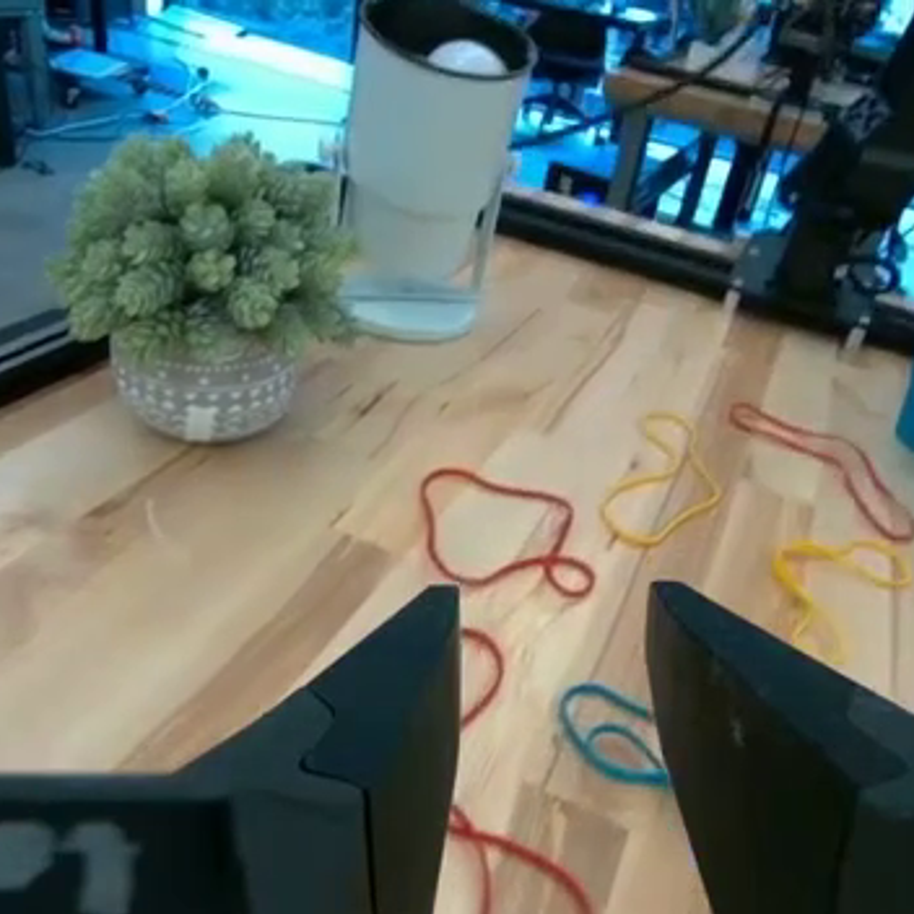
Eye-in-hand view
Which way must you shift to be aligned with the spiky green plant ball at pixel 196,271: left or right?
left

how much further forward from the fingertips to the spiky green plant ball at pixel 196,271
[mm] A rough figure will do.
~273 mm

